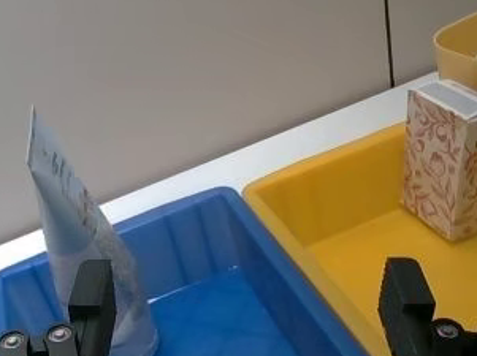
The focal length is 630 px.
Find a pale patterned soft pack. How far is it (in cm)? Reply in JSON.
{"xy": [457, 127], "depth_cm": 40.5}
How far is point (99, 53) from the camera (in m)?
0.541
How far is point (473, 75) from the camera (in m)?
0.437
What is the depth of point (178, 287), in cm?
47.2
